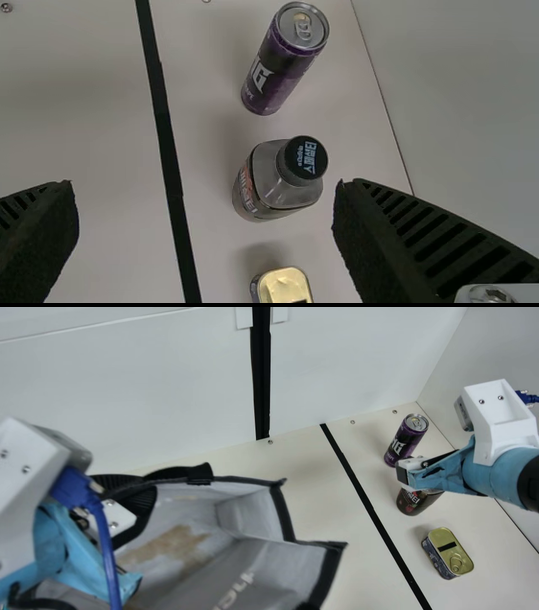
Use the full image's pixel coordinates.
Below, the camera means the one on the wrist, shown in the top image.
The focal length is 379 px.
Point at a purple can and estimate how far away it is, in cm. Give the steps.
Position in the image: (285, 55)
Edges: (260, 47), (306, 70)
Size in pixels = √((306 − 260)² + (70 − 47)²) = 51 px
Actual size ≈ 5.3 cm
Depth = focal length × actual size / size in pixels = 379 × 5.3 / 51 = 39.4 cm
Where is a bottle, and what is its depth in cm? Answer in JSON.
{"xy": [280, 177], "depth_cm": 32.2}
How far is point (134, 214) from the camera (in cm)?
42.8
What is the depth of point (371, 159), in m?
0.506
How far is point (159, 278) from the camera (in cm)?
41.3
